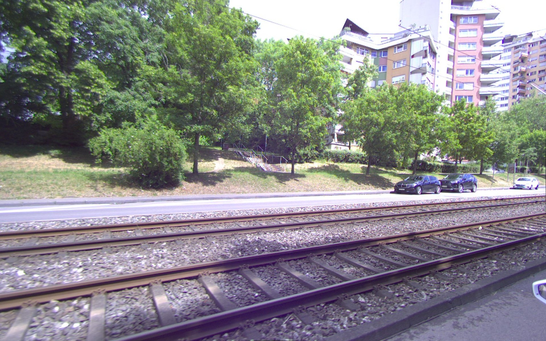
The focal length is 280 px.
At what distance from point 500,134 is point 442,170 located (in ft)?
29.5

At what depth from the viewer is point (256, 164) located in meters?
27.4

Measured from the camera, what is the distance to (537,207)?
13.3m

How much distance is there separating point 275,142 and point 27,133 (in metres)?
21.9

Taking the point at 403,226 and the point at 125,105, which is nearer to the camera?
the point at 403,226

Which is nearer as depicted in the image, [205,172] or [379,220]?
[379,220]

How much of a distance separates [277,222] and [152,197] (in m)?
8.20

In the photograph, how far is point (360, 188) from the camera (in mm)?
21955

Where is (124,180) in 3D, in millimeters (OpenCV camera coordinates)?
(-8034, 391, 14919)

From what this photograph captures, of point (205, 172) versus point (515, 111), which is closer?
point (205, 172)

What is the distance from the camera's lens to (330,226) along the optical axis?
7.70 m

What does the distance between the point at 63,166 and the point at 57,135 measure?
7.86m

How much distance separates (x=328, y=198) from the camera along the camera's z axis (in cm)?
1429

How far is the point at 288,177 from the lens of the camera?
21.1 metres

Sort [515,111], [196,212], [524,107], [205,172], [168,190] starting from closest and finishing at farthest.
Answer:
[196,212] < [168,190] < [205,172] < [524,107] < [515,111]

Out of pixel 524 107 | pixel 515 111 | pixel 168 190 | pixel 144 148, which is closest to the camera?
pixel 144 148

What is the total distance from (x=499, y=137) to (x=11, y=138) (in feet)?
174

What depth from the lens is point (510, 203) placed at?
47.9 ft

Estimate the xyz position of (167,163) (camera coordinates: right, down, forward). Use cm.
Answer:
(-570, -47, 1479)

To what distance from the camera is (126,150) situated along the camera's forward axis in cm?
1417

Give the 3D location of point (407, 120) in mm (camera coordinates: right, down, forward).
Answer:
(11331, -4271, 23979)

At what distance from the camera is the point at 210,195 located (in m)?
14.6

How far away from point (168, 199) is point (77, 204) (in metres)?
3.48
